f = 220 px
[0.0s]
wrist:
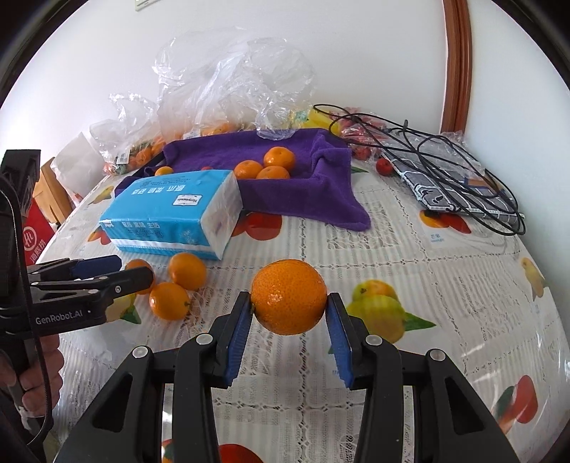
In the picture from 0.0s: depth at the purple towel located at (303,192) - 9 inches
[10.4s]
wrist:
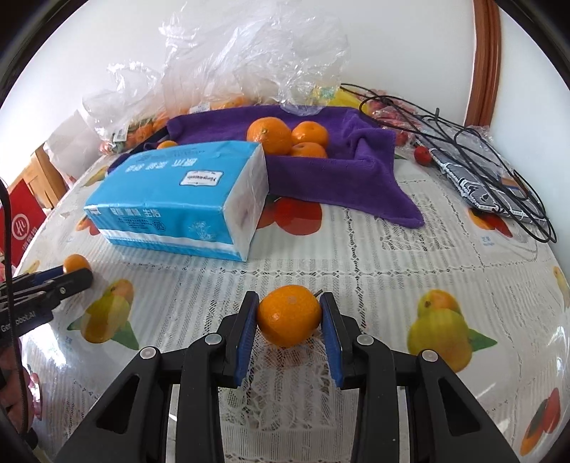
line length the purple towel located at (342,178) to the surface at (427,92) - 18 inches
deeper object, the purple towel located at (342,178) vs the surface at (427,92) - The surface at (427,92)
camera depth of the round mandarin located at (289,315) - 4 inches
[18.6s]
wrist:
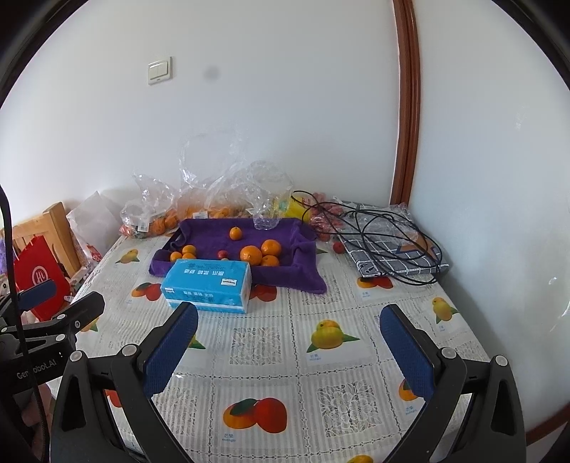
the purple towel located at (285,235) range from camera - 22 inches
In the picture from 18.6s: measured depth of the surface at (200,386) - 10 inches
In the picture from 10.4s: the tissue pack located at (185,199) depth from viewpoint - 5 inches
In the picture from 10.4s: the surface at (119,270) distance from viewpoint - 6 inches
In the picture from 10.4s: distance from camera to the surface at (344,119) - 11 inches
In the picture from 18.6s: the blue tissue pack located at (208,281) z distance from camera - 14 inches
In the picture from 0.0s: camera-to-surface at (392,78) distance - 15 inches
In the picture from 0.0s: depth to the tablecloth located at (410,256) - 7 inches
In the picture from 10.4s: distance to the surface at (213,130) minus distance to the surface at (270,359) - 9 inches
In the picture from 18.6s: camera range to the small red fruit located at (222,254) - 19 inches
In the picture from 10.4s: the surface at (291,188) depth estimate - 8 inches
